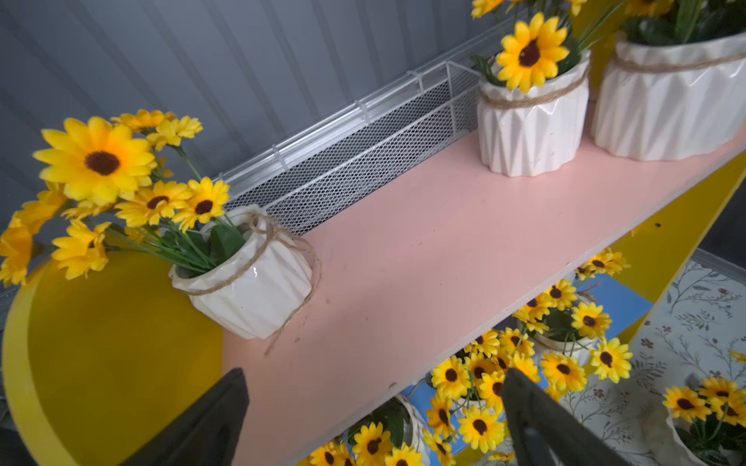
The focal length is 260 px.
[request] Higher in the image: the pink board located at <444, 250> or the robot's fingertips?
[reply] The pink board located at <444, 250>.
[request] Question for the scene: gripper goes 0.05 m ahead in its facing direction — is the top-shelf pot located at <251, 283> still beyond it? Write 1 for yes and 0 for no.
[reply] 1
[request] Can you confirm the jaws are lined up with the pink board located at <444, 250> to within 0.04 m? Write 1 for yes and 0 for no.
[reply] 0
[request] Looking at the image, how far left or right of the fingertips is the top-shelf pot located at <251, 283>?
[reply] Left: 0.09 m.
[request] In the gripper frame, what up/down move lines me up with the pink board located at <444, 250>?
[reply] Down: 0.03 m.
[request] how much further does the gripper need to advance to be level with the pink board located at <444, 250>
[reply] 0.14 m.
